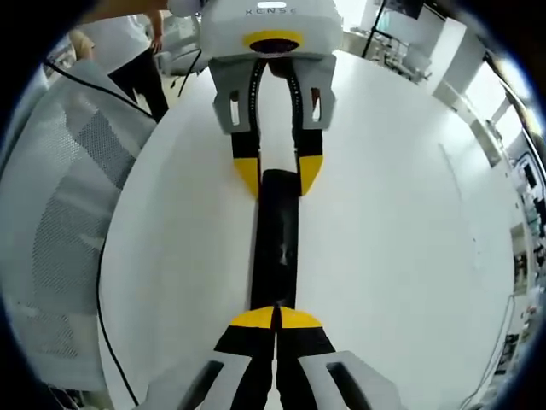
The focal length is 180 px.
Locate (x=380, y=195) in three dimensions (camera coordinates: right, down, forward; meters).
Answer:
(0.128, -0.029, 0.191)

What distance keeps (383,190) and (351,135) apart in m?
0.09

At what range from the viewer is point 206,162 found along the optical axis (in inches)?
7.63

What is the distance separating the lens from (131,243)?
0.16 metres

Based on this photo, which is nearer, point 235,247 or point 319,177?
point 235,247

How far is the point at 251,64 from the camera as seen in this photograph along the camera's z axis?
92mm

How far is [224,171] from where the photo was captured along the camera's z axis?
7.51 inches

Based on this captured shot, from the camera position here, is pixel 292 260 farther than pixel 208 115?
No

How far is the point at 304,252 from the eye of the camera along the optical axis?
0.541ft

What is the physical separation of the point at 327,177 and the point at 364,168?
2.30 inches

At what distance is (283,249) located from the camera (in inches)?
5.75

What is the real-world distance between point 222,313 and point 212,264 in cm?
4.6

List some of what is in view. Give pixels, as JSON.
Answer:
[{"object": "grey mesh chair", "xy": [60, 222]}]

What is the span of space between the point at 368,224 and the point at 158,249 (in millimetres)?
224

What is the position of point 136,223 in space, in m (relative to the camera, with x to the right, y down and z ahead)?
(-0.160, 0.005, 0.164)

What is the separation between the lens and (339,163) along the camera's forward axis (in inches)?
7.99

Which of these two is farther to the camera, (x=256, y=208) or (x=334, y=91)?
(x=334, y=91)

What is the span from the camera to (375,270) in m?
0.16
